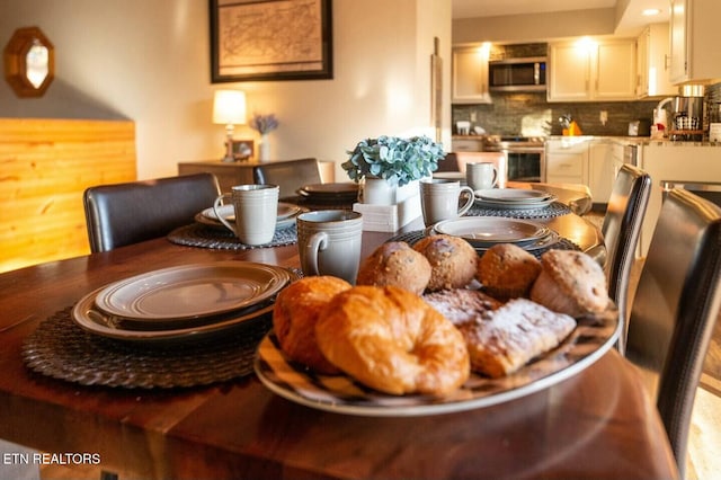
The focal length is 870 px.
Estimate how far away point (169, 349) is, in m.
1.06
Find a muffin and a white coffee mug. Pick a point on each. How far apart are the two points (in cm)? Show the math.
Muffin: at (570, 283), depth ~ 97.6 cm
White coffee mug: at (330, 242), depth ~ 123.0 cm
Offset across the image ~ 28.2 cm
Depth offset = 123.0 - 97.6 = 25.4 cm
Straight-line distance = sqrt(offset across the image**2 + depth offset**2) = sqrt(28.2**2 + 25.4**2) = 38.0 cm
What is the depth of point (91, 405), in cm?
93.3
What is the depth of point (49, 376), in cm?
99.4
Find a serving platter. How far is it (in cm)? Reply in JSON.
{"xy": [417, 405], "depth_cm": 81.4}
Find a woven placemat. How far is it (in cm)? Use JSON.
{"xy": [140, 357], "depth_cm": 103.4}
